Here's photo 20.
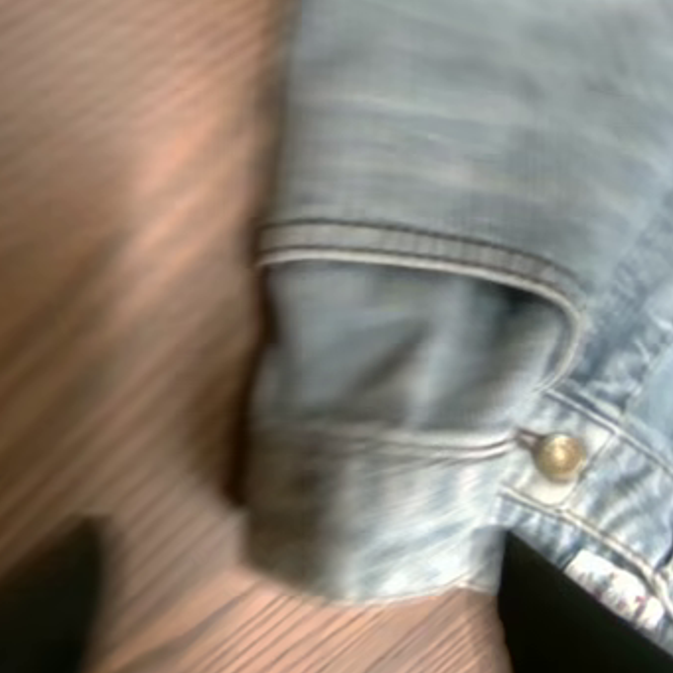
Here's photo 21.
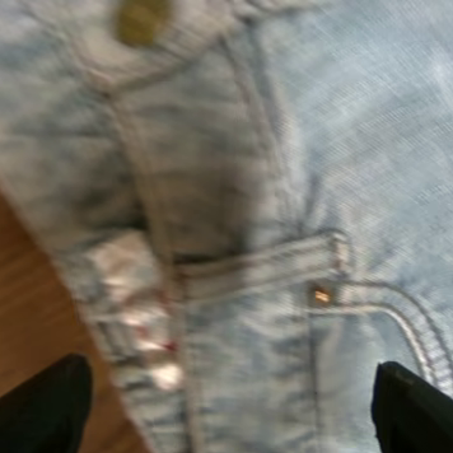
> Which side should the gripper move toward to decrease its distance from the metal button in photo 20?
right
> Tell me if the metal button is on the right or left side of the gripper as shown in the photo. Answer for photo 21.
left
